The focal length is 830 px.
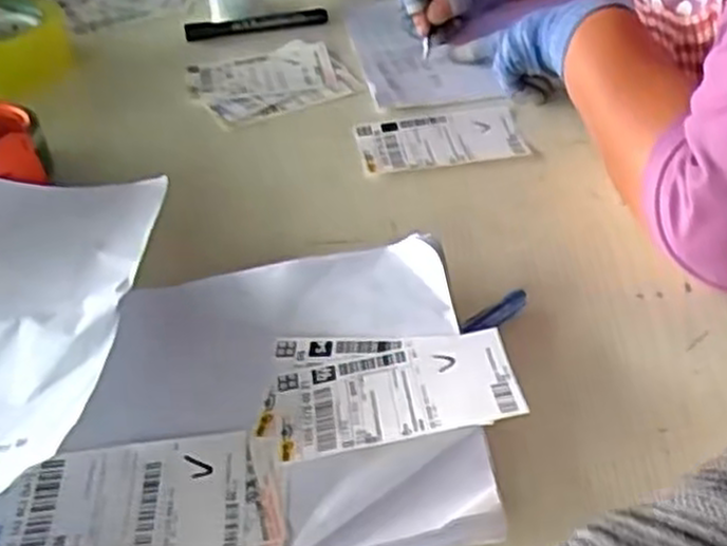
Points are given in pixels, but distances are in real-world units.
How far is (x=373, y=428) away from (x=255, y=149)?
0.972ft

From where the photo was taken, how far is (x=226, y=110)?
69.0 centimetres

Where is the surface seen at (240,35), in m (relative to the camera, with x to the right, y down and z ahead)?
(-0.109, -0.212, 0.764)

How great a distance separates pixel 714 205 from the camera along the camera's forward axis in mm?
459

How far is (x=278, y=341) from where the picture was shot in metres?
0.490

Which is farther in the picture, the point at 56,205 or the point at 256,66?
the point at 256,66

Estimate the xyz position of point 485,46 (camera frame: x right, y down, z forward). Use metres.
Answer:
(0.105, -0.193, 0.717)

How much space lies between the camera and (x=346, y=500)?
0.403 m

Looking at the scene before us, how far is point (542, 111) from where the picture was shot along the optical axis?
2.204 ft

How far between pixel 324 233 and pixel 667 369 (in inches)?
9.59

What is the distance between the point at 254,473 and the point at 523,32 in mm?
403

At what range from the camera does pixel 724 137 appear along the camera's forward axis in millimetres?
447

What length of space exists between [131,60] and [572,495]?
21.71 inches

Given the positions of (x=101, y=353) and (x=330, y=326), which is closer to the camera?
(x=101, y=353)

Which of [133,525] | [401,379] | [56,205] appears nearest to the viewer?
[133,525]

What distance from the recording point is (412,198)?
0.597 meters

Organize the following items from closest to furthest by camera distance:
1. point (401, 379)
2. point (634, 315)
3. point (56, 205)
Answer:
point (401, 379), point (634, 315), point (56, 205)

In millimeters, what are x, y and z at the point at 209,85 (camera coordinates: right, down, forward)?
(-129, -158, 718)

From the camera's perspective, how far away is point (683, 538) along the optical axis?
0.680 feet

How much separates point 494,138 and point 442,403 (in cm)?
28.4

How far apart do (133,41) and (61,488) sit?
0.480m

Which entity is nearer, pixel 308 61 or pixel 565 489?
pixel 565 489

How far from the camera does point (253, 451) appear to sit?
437mm
